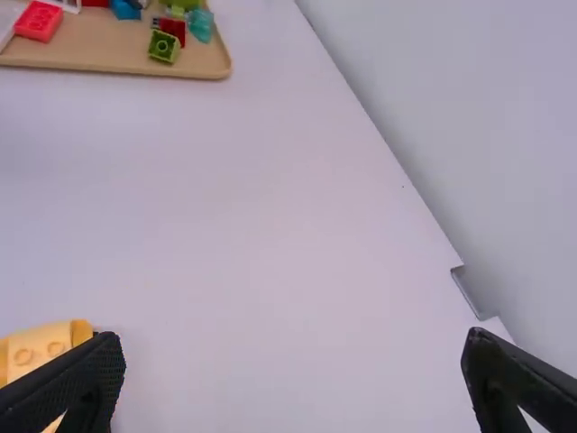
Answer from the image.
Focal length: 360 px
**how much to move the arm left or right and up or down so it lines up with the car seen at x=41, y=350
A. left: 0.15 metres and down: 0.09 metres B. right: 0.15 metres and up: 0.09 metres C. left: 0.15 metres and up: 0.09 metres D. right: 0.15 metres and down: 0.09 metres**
A

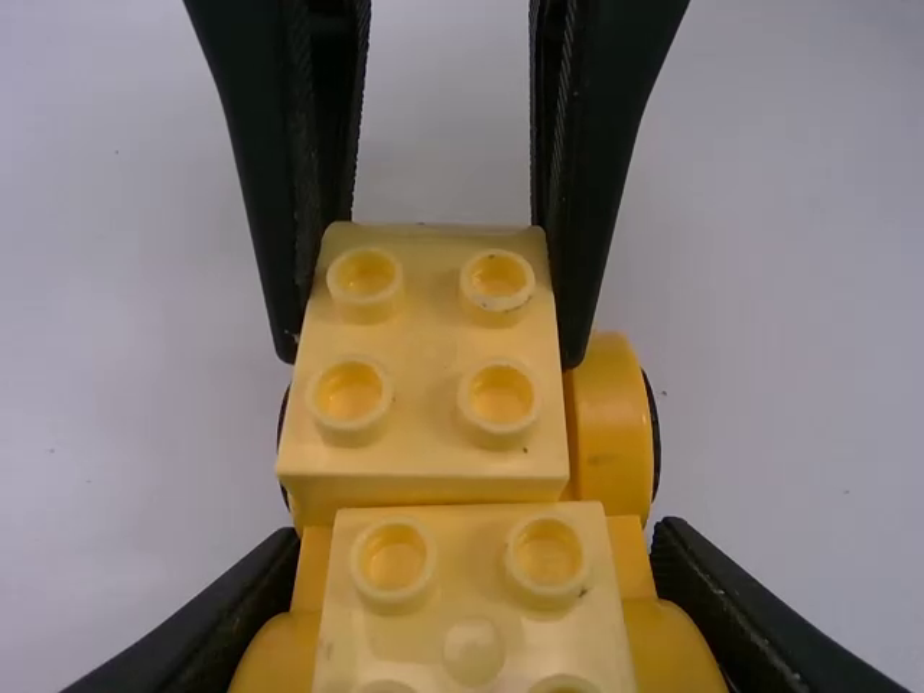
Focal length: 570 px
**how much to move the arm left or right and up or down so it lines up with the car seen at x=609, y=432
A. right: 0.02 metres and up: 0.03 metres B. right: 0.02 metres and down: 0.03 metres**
A

